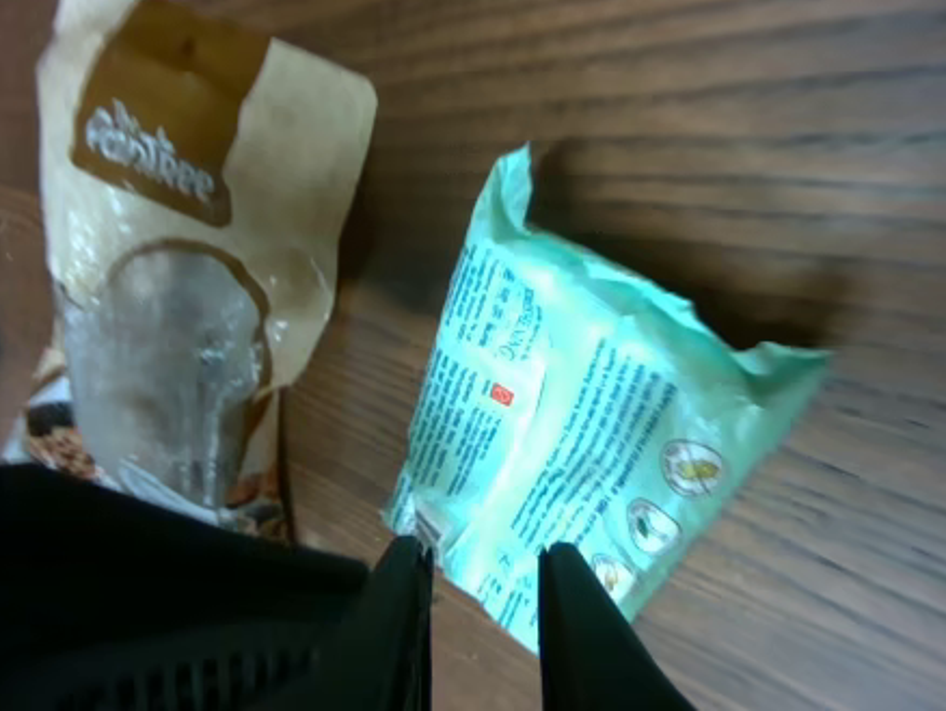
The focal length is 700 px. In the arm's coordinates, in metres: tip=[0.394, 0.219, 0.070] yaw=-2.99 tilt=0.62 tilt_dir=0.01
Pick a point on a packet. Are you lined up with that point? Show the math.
Packet: pixel (597, 420)
Spot straight below the gripper: (658, 431)
Gap right in the picture ≈ -0.013 m
Gap up in the picture ≈ -0.002 m
Picture right, in the arm's axes = (cos(yaw), sin(yaw)) = (cos(-2.99), sin(-2.99)) = (-0.989, -0.151)
Picture up, in the arm's axes = (-sin(yaw), cos(yaw)) = (0.151, -0.989)
Move = gap right × picture right + gap up × picture up = -0.013 × (-0.989, -0.151) + (-0.002) × (0.151, -0.989) = (0.013, 0.004) m
Goal = tip + move = (0.394, 0.219) + (0.013, 0.004) = (0.407, 0.223) m
Length of the move = √(0.013² + 0.004²) = 0.014 m
Lined up (within 0.02 m)? 0.014 < 0.02, so yes
